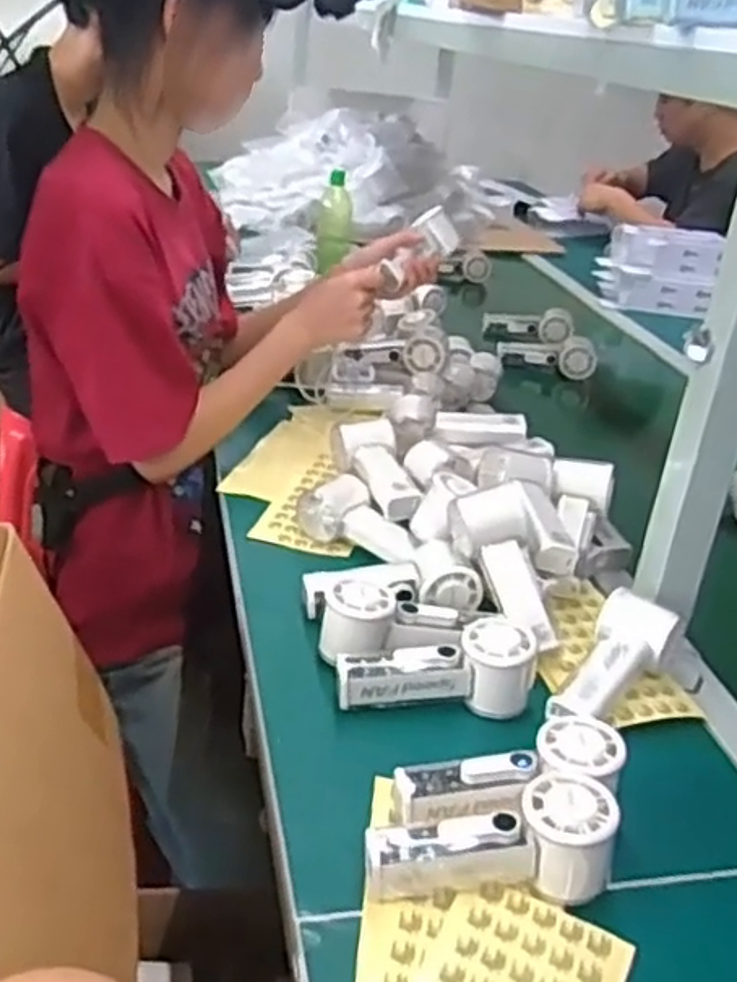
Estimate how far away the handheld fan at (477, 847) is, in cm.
59.7
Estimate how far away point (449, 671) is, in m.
0.712
